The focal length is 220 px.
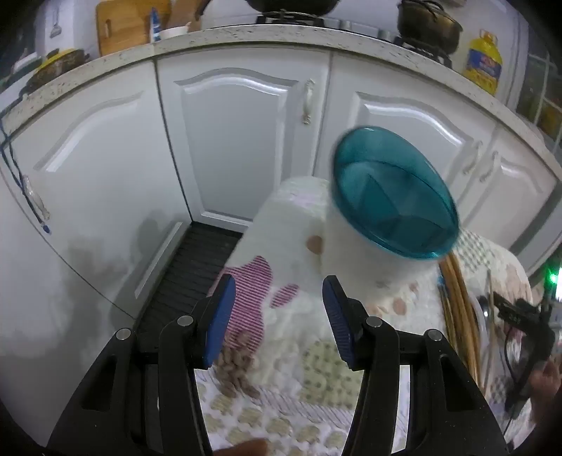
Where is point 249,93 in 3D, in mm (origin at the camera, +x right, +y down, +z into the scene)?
(-64, -309, 421)

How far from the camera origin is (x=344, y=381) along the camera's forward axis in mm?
153

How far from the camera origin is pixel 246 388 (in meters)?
0.147

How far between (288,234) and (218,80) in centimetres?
41.1

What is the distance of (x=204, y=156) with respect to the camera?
1.949 ft

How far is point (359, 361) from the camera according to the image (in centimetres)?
6.2

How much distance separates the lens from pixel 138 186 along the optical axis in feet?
1.651

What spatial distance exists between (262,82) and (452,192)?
0.566 metres

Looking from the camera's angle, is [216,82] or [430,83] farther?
[216,82]

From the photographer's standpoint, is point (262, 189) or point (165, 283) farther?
point (165, 283)

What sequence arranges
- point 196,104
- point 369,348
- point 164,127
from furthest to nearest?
point 164,127, point 196,104, point 369,348

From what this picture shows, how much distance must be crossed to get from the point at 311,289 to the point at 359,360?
6.10 inches

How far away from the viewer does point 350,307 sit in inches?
3.41

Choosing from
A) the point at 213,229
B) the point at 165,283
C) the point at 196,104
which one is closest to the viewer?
the point at 196,104

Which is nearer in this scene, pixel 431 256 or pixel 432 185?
pixel 431 256

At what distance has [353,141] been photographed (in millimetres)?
163

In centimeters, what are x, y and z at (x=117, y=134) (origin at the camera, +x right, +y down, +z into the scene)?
(-37.6, -22.1, 36.7)

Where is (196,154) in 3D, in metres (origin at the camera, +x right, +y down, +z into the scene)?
(-0.248, -0.228, 0.596)

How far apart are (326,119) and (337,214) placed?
1.250ft

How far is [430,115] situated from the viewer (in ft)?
1.111

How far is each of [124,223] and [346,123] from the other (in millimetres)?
607

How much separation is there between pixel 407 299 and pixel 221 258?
0.682 m

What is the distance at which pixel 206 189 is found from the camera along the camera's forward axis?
70.3 cm
